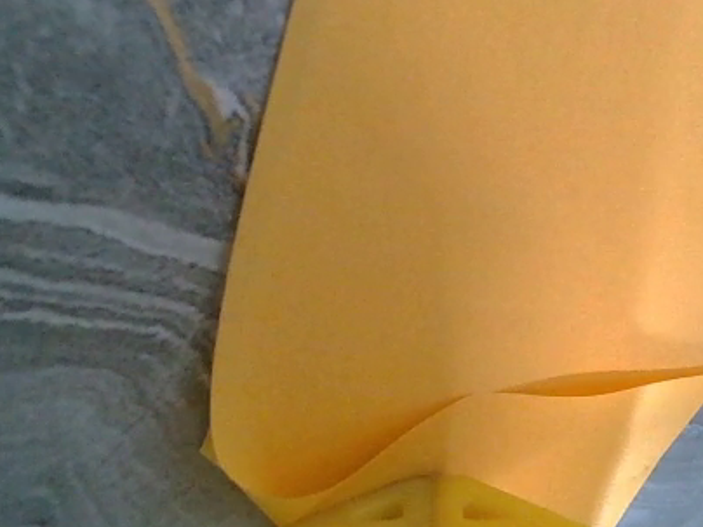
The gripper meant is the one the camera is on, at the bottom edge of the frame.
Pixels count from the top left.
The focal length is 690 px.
1. Horizontal and vertical move so the jaws point at the paper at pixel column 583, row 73?
(1) 1 inch to the right, 2 inches up
(2) 1 inch to the right, 2 inches down
1
